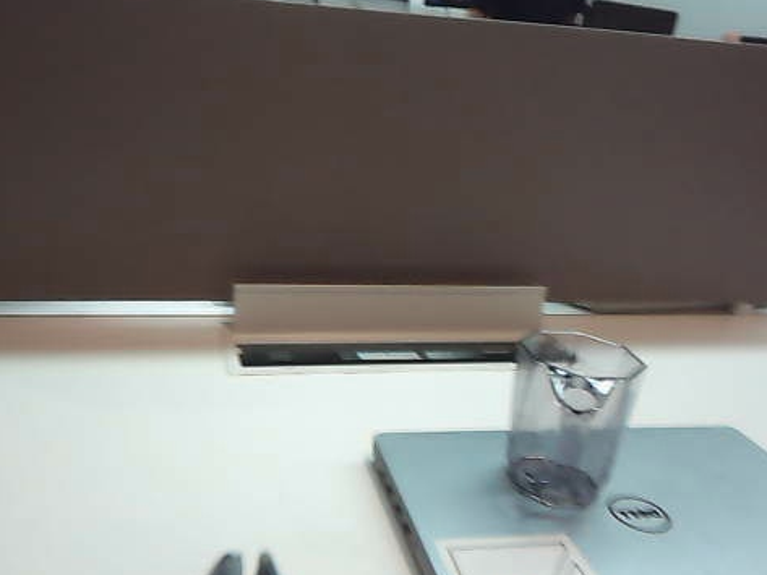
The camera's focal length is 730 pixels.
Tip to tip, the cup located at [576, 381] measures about 0.125 m.
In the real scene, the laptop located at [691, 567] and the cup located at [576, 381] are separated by 0.135 m, point to point.
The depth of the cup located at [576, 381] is 0.464 m.
